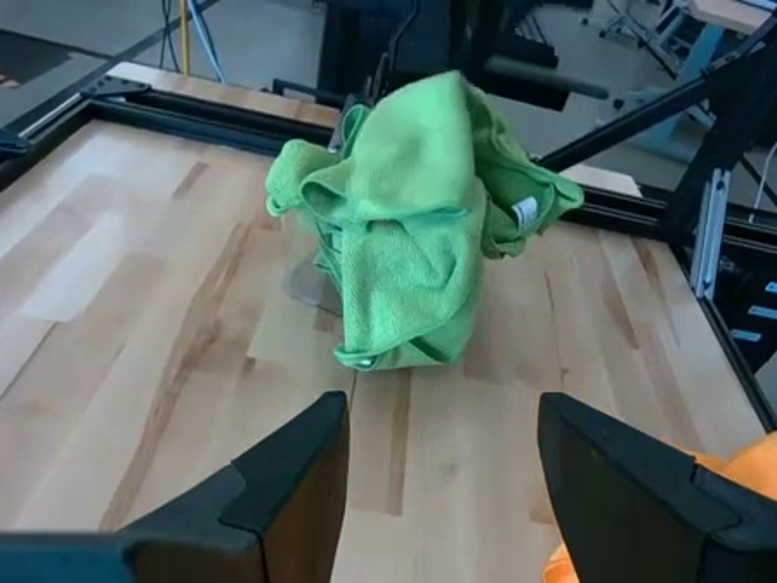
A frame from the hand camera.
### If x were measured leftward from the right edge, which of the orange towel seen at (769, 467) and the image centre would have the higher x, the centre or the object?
the centre

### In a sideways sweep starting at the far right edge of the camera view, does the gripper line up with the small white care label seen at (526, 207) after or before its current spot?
before

